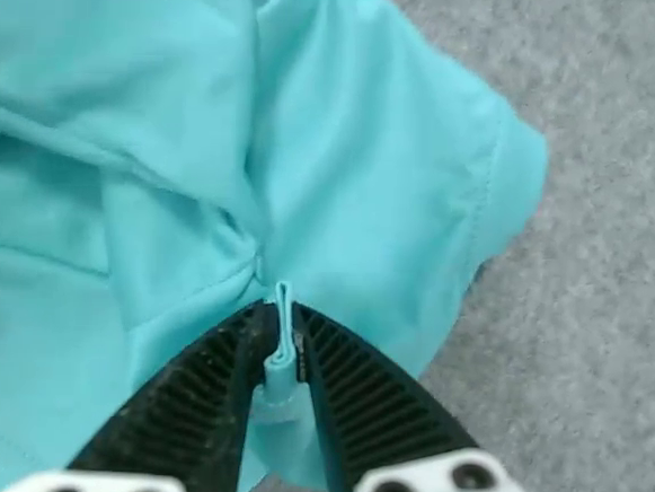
<question>Is the teal shirt near <361, 151> more distant from the camera than 30 cm? Yes or no?</question>
<answer>no</answer>
<question>please estimate depth for the spot at <49, 489></question>
<answer>7.2 cm</answer>
<question>Which one is less deep in the scene, the spot at <198, 135> or the spot at <449, 348>?</question>
<answer>the spot at <198, 135></answer>
<question>Is the spot at <397, 210> more than 8.5 cm from where the picture was taken? Yes or no?</question>
<answer>yes</answer>
<question>What's the length of the vector from the spot at <449, 348> to the teal shirt near <361, 151>?</question>
<answer>9.1 cm</answer>
<question>Say which is nearer to the lens: the spot at <565, 181> or the spot at <180, 155>.</question>
<answer>the spot at <180, 155></answer>
<question>depth from camera for the spot at <76, 386></question>
<answer>15.2 cm</answer>
